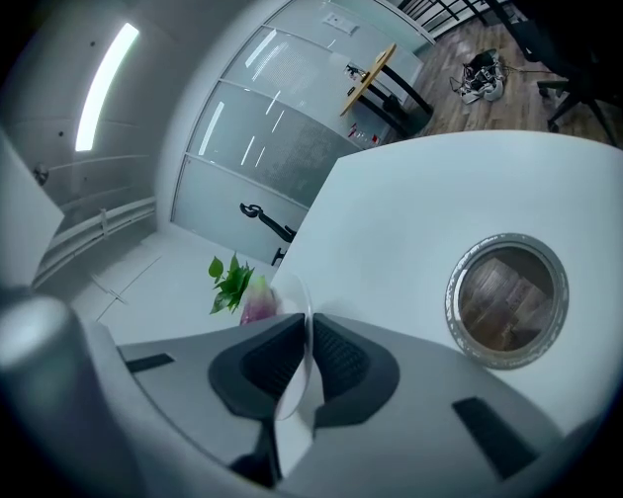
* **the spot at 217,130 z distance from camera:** 1.378 metres
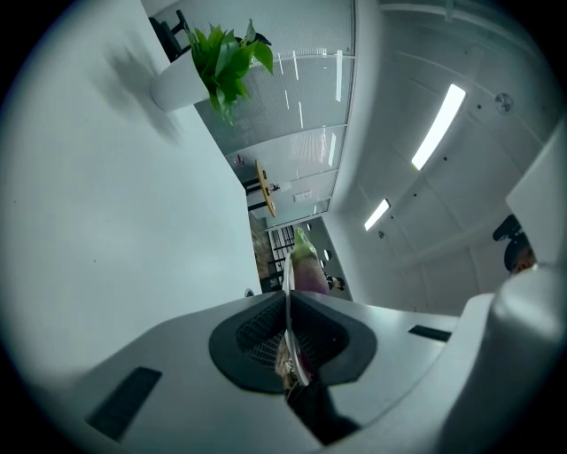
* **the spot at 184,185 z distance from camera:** 0.206 metres
